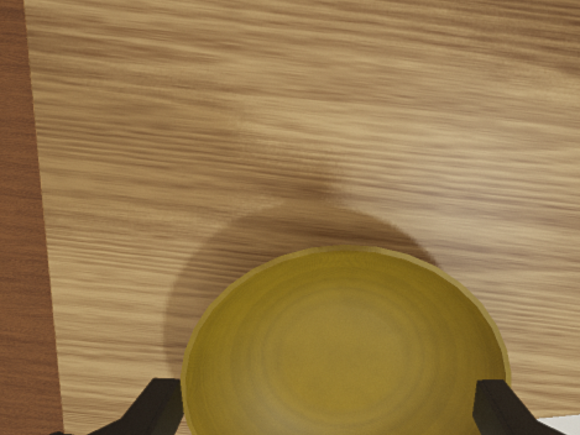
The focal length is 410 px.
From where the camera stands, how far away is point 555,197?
229mm

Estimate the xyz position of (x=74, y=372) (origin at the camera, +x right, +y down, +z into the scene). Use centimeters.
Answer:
(-14.6, 10.7, 29.2)

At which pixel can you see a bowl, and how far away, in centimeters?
(341, 382), 26.9 centimeters

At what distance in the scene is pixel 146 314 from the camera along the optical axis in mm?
275

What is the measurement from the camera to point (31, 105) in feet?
3.38

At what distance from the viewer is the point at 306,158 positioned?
23.7 centimetres

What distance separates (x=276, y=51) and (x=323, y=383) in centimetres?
20.8

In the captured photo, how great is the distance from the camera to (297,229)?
0.25m

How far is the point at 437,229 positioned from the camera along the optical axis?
0.24 meters

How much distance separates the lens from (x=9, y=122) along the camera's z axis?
3.436 feet

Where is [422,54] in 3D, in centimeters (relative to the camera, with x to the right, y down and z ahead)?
(7.2, -8.7, 21.6)

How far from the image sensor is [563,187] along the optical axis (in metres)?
0.23

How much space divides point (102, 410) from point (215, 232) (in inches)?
6.35
